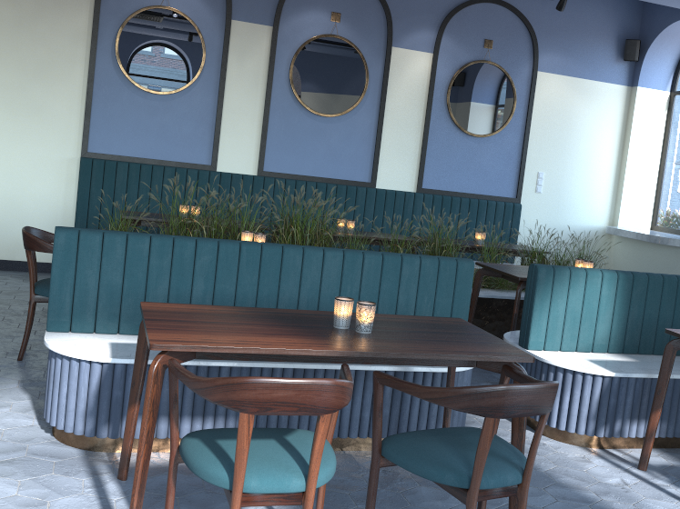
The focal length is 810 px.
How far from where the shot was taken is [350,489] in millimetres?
3568

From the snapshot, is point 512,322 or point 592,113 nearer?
point 512,322

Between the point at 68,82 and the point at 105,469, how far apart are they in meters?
5.18

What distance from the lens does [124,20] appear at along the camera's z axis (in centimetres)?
779

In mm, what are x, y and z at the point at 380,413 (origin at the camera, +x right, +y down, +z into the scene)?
(143, 551, 2822)

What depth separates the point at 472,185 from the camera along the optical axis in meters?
9.06

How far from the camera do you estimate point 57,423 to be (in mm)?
3698

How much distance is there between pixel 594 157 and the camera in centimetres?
946

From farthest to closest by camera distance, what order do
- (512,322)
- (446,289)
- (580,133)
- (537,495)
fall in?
1. (580,133)
2. (512,322)
3. (446,289)
4. (537,495)

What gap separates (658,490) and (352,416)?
5.05 ft

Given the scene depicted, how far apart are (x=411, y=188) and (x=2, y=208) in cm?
414

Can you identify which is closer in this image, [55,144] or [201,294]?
[201,294]

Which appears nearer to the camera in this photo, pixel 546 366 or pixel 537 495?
pixel 537 495

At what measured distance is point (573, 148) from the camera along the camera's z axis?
9360 mm

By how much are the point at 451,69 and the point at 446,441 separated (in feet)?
21.6

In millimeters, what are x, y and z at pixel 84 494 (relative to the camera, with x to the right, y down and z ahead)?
(-1003, 945, 3257)

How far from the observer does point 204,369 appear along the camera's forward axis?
372 centimetres

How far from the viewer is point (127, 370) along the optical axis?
3636 mm

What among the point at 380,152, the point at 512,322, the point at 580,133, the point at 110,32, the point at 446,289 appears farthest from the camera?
the point at 580,133

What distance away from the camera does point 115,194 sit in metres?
7.93

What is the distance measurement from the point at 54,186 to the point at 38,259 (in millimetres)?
718

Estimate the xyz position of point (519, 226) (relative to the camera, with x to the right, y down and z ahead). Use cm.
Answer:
(207, -32, 923)

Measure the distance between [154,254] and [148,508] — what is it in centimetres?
128
